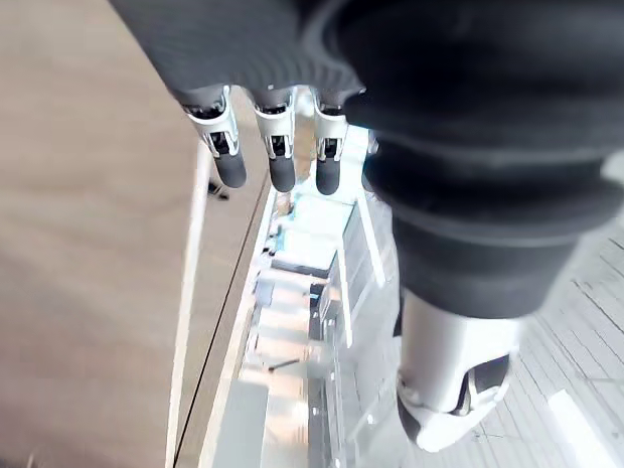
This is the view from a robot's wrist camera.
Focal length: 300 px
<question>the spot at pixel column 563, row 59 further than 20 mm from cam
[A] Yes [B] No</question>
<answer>A</answer>
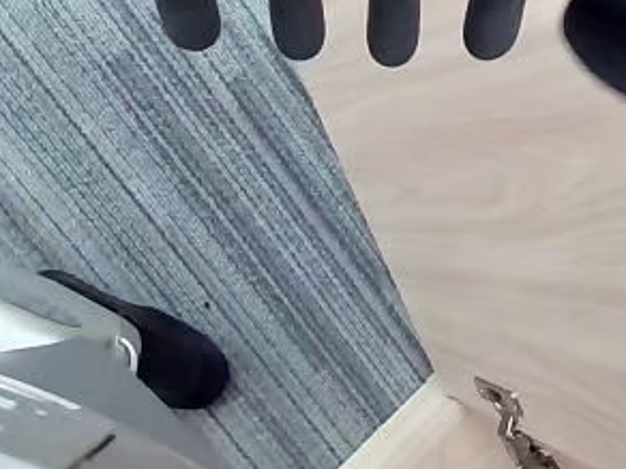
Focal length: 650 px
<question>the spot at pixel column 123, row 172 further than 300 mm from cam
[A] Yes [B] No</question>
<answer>A</answer>
